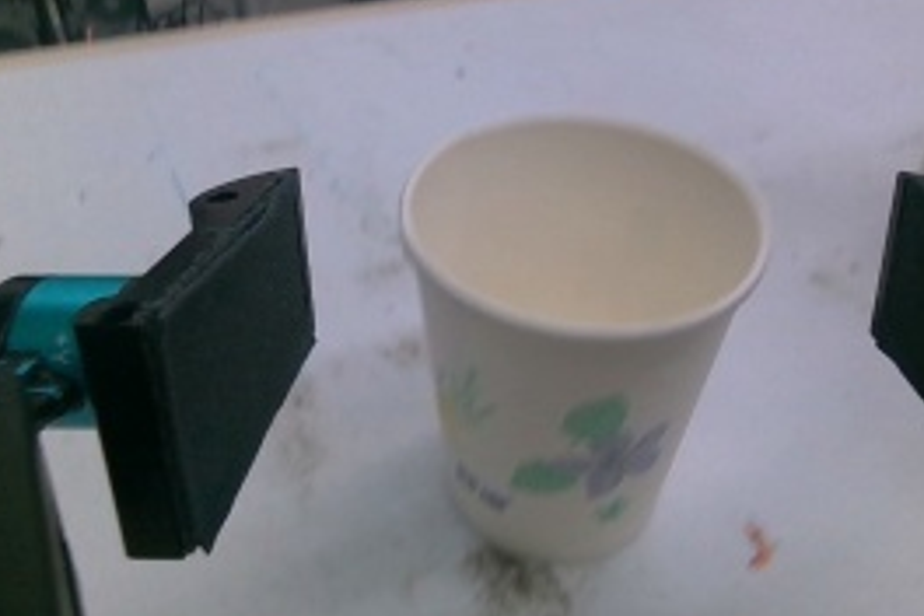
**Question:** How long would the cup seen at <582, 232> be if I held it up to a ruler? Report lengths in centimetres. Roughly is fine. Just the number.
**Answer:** 10

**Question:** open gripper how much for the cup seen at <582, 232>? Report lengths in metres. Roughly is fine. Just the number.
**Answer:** 0.06

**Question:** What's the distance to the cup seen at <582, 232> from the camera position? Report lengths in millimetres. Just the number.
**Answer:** 185

